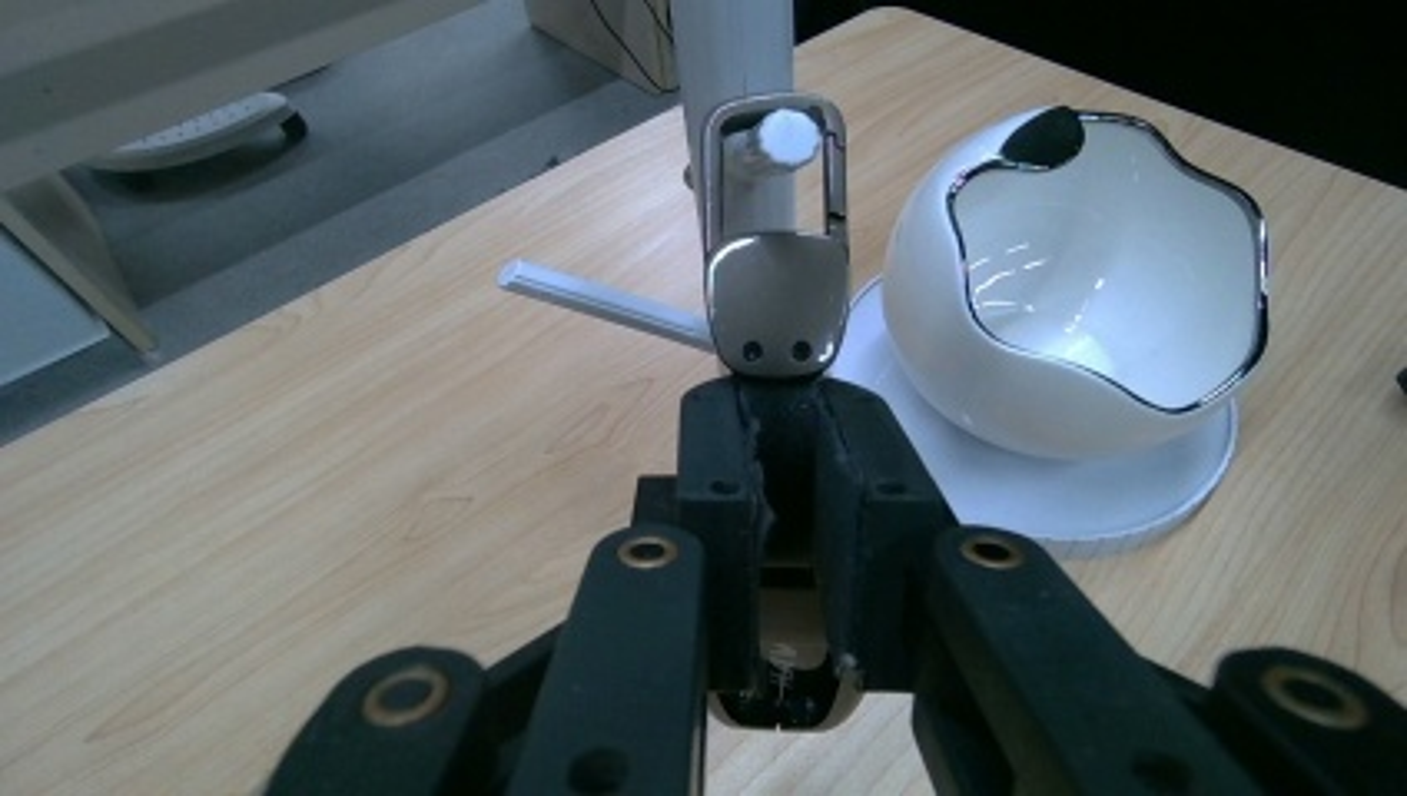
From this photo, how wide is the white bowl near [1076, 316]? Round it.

about 13 cm

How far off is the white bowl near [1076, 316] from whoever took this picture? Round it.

about 31 cm

